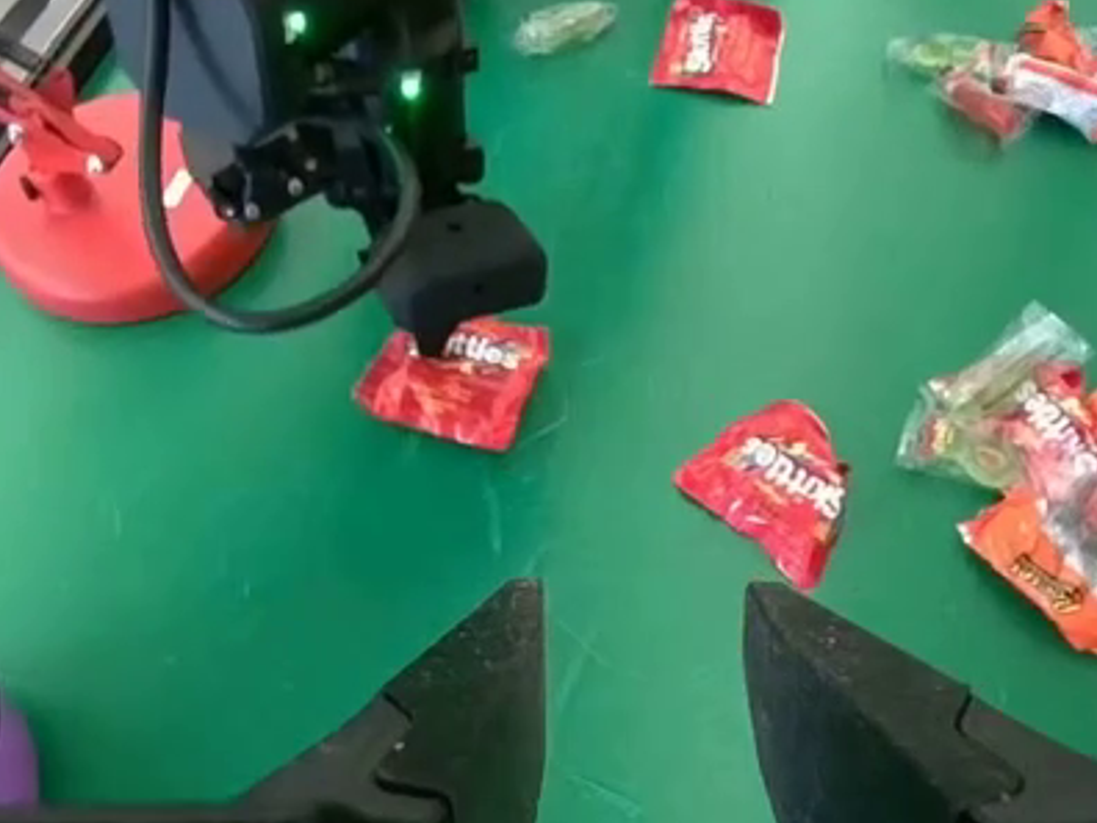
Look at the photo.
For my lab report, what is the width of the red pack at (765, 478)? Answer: 2.7 inches
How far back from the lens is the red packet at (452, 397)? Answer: 16.8 inches
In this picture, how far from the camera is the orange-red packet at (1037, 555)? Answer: 15.0 inches
